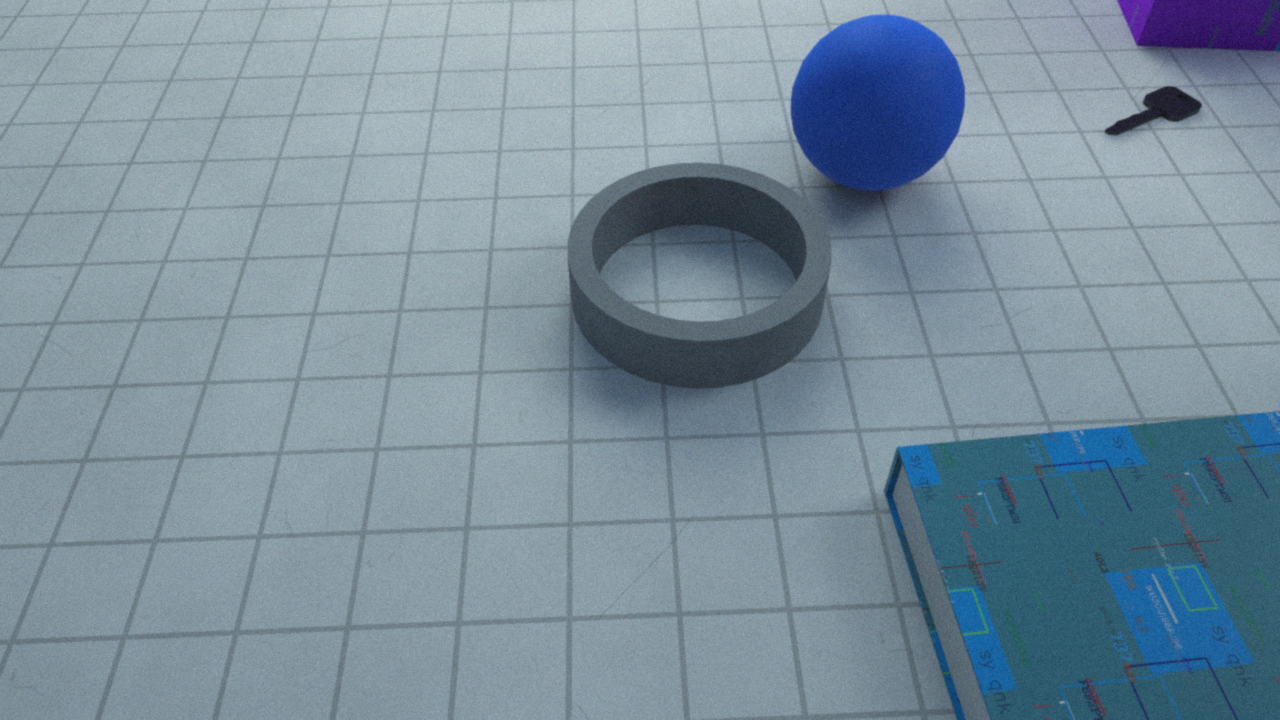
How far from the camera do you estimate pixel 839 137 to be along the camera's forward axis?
374 mm

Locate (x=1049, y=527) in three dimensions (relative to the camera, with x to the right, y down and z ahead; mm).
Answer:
(113, 46, 278)

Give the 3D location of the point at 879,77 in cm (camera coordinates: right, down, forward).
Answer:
(8.6, -10.2, 36.3)

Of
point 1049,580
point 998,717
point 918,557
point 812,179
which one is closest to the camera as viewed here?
point 998,717

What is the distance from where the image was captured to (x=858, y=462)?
12.69 inches

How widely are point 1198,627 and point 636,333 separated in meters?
0.179

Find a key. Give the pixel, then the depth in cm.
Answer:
(1159, 106), 44.4 cm

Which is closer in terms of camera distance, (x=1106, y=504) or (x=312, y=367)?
(x=1106, y=504)

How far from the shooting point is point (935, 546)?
0.899 ft

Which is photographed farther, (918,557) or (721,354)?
(721,354)

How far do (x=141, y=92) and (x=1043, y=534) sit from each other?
427 millimetres

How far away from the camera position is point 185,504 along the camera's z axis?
31.4 cm

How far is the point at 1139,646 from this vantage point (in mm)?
254

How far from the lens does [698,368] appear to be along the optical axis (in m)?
0.336

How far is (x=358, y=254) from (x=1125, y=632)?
0.291 metres

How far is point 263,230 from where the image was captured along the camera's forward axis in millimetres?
400

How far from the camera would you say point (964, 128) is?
440mm

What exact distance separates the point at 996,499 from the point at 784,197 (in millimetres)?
142
